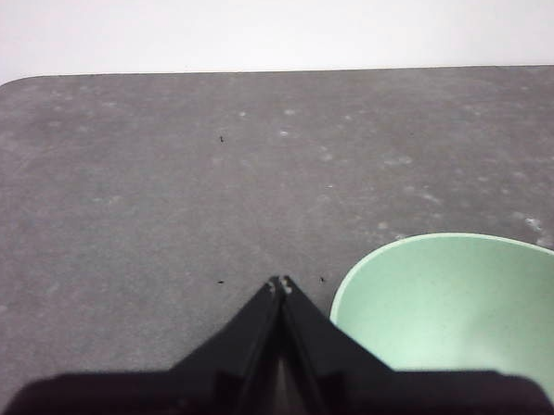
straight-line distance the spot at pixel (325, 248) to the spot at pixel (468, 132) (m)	0.312
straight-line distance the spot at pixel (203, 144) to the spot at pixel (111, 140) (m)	0.112
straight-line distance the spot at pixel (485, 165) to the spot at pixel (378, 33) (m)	0.402
